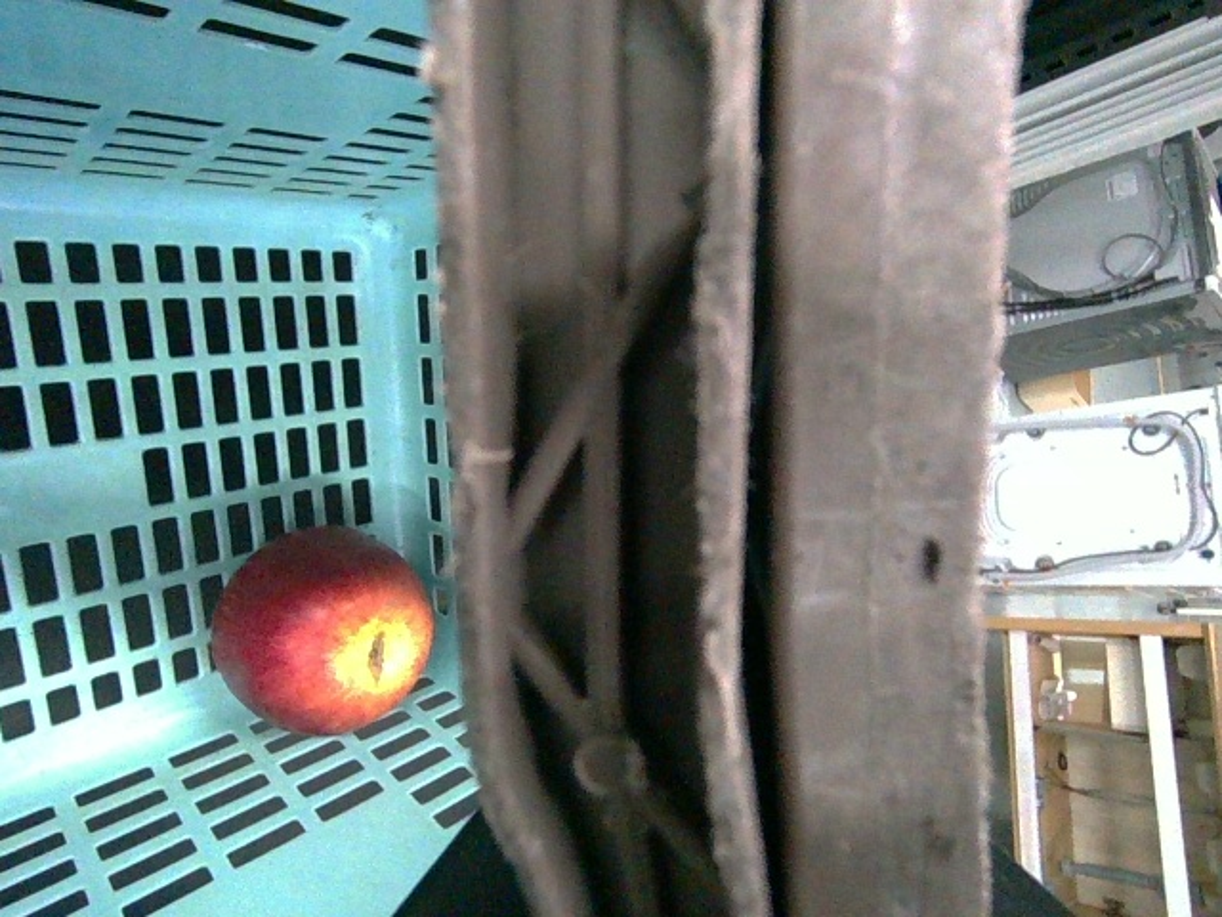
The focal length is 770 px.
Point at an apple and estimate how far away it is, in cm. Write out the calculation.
Location: (321, 633)
Endpoints: (251, 558), (396, 704)
Span in pixels = sqrt((396 - 251)**2 + (704 - 558)**2) = 206 px
Actual span ~ 7.3 cm
Distance = focal length * actual span / span in pixels = 770 * 7.3 / 206 = 27.3 cm
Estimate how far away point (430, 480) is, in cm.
32.9
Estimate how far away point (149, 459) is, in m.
0.271
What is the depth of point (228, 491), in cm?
29.0
